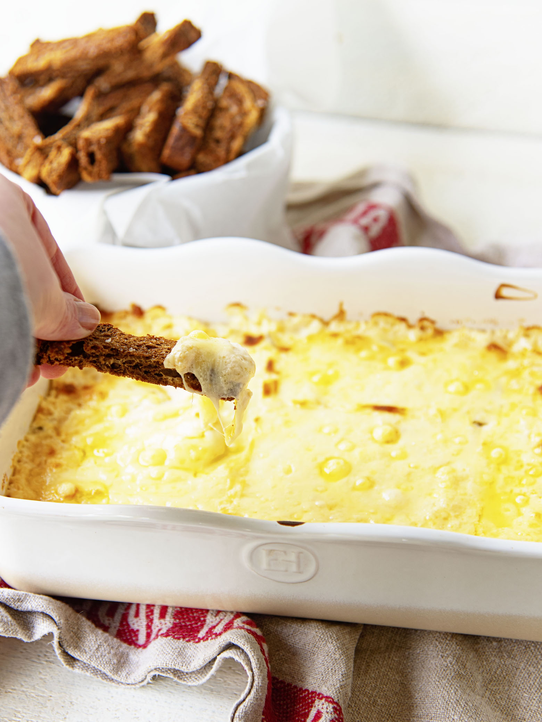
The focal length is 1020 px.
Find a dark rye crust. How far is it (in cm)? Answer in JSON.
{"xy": [117, 357], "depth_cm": 42.3}
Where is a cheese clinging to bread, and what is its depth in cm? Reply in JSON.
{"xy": [216, 373], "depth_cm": 41.2}
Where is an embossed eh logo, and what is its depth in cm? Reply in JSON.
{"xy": [282, 561], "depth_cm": 40.5}
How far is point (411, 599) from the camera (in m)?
0.420
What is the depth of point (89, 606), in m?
0.456
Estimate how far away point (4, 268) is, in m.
0.331
